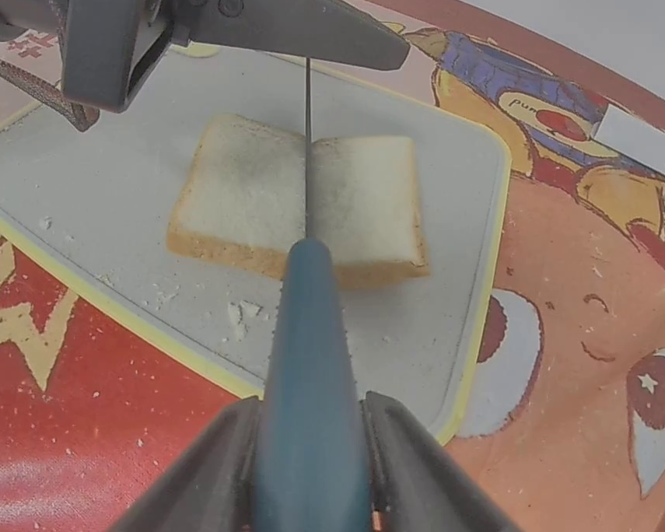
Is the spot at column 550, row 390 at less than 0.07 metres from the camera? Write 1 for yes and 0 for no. 0
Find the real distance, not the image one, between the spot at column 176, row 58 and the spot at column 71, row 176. 0.117 metres.
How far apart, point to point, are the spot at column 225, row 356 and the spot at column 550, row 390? 0.122 metres.
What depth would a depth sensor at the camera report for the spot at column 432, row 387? 0.140 metres.
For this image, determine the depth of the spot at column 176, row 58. 0.231 metres.
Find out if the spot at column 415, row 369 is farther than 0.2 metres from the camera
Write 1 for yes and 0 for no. 0
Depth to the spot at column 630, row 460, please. 0.118 metres.
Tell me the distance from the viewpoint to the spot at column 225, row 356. 0.135 metres.
